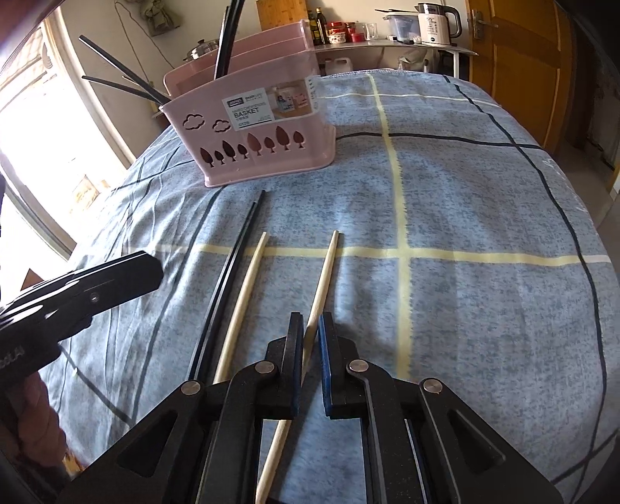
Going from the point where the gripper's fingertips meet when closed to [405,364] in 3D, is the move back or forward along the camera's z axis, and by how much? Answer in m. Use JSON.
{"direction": "back", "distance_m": 0.026}

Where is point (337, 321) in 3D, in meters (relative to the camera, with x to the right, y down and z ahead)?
(0.016, 0.033, 0.125)

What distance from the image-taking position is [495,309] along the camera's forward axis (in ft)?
0.335

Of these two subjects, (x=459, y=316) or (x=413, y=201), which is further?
(x=413, y=201)

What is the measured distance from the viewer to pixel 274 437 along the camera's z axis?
95 millimetres

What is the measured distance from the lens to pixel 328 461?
85 mm

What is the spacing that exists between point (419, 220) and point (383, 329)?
79 millimetres

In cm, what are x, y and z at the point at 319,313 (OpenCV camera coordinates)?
(0.6, 2.9, 12.9)

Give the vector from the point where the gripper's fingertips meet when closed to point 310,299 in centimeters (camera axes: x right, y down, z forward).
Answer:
(0.0, -1.4, 0.7)

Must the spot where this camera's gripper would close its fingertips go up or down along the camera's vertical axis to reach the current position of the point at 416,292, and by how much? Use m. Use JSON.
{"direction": "up", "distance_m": 0.019}

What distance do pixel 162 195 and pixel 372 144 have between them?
0.848 ft

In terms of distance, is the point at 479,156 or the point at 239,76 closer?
the point at 239,76

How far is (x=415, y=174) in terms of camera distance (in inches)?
6.69

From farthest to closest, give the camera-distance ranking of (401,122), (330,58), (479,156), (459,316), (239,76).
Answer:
(330,58), (401,122), (479,156), (239,76), (459,316)

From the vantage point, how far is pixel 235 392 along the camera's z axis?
65 millimetres

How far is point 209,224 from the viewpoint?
19.5cm

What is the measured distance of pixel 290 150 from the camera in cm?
20.1

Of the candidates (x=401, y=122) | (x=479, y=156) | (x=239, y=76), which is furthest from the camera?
(x=401, y=122)

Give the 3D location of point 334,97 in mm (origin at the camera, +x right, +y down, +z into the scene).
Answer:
(42, -257, 312)

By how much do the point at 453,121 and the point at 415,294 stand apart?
24.1cm

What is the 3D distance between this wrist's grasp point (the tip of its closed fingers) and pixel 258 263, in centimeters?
5.8

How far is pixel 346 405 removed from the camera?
66 mm

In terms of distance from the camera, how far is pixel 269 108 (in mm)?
165

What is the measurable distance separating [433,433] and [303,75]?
0.214 m

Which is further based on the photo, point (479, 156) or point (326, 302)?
point (479, 156)

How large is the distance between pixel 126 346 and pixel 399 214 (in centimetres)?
23.8

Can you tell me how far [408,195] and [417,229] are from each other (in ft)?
0.109
